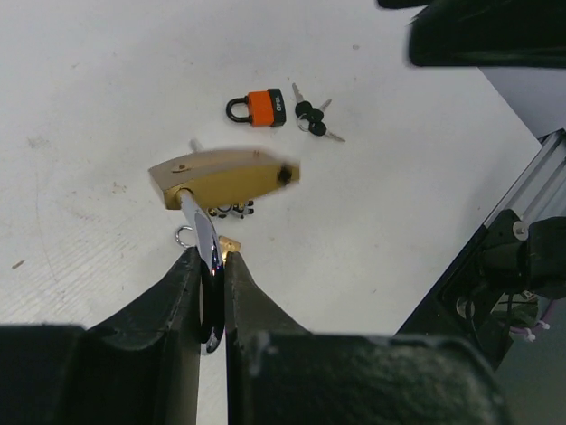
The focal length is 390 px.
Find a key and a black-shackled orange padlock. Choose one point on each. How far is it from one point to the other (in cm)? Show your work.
Key: pixel (316, 127), depth ≈ 51.4 cm
Black-shackled orange padlock: pixel (263, 101), depth ≈ 48.2 cm
Gap in the image plane ≈ 7.7 cm
Depth gap = 51.4 - 48.2 = 3.2 cm
Total distance = sqrt(gap in the image plane^2 + depth gap^2) = sqrt(7.7^2 + 3.2^2) = 8.3 cm
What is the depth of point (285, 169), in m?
0.184
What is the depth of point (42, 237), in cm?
39.8
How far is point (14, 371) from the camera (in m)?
0.031
